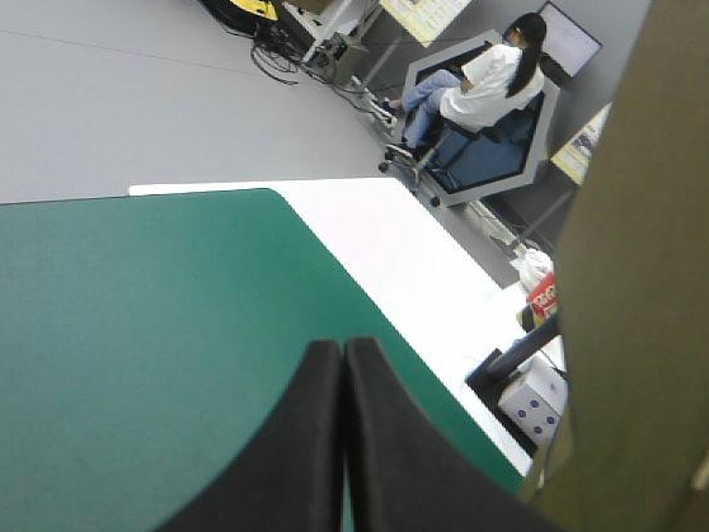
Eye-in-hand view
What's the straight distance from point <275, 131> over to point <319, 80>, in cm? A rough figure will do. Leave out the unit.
124

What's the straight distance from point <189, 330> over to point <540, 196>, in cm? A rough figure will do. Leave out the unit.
409

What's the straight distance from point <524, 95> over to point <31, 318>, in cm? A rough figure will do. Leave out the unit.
357

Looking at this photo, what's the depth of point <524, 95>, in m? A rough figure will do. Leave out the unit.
3.71

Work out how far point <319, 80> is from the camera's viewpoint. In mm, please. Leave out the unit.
4355

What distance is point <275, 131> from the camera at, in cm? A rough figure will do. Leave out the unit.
328

